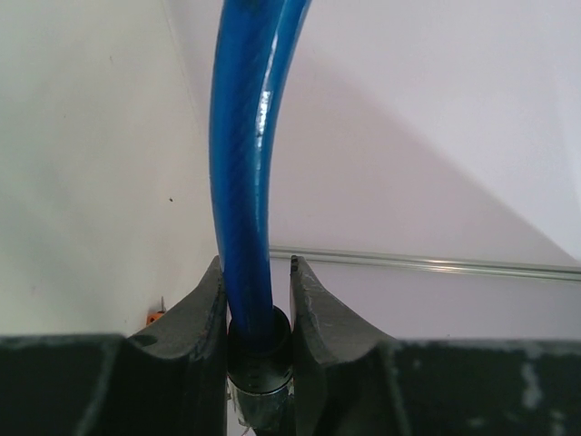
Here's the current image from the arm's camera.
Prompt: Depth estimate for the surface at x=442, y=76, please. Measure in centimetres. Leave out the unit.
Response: 64.2

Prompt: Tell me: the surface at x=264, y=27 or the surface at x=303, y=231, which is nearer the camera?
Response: surface at x=264, y=27

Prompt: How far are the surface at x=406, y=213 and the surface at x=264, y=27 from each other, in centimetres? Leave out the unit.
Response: 88.8

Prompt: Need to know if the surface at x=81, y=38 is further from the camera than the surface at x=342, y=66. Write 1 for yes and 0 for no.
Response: 0

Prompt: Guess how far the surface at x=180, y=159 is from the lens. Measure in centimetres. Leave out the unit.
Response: 67.1

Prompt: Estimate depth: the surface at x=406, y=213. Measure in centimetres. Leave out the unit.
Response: 91.3

